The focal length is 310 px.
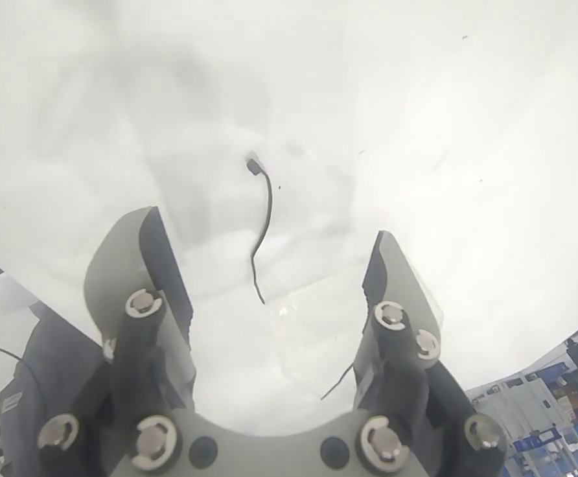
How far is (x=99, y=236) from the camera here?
0.13m

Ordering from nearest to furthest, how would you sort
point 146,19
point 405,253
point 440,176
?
point 146,19 < point 440,176 < point 405,253

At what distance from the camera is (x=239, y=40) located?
9.0 cm

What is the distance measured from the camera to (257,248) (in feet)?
0.53

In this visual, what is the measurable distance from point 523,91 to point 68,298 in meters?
0.23

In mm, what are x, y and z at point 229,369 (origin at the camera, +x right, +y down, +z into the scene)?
(-52, 115, 268)

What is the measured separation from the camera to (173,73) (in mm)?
92

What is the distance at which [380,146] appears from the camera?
13.3 cm

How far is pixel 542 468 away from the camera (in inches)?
200.20

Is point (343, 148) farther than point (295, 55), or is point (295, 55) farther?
point (343, 148)

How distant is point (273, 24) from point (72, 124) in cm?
7.1

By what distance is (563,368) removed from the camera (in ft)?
17.34

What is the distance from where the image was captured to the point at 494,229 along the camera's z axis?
20.5 cm

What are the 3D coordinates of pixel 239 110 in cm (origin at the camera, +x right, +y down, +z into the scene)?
(-1.7, -4.4, 10.6)

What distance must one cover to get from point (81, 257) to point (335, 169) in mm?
122

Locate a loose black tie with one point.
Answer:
(270, 201)

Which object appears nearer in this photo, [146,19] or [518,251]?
[146,19]

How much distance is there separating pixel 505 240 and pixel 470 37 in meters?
0.16
